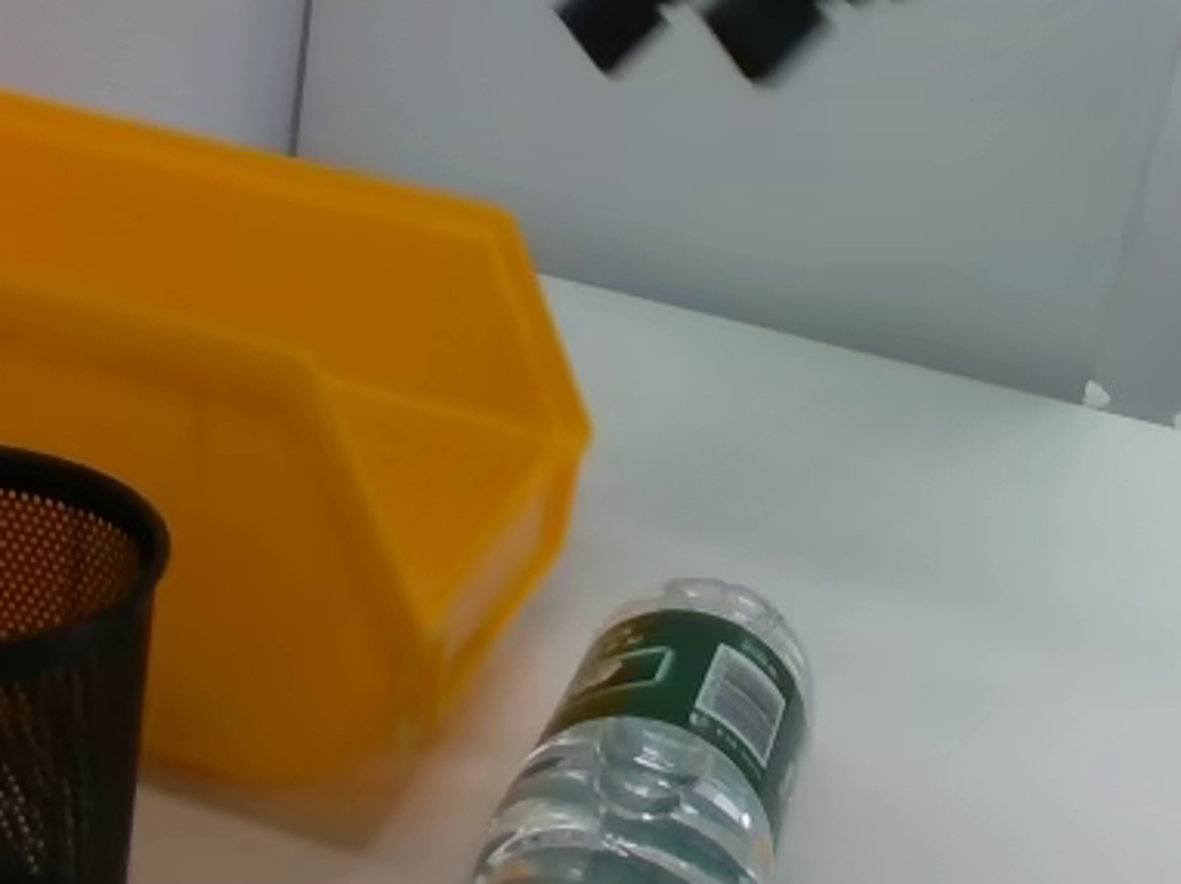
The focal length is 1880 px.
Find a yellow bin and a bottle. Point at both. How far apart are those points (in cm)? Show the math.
Yellow bin: at (400, 471), depth ≈ 54.6 cm
Bottle: at (626, 857), depth ≈ 37.2 cm
Gap in the image plane ≈ 9.7 cm
Depth gap = 54.6 − 37.2 = 17.4 cm
Total distance = √(gap in the image plane² + depth gap²) = √(9.7² + 17.4²) = 19.9 cm
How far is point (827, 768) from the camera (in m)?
0.516
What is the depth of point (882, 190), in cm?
86.1
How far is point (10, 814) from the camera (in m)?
0.327
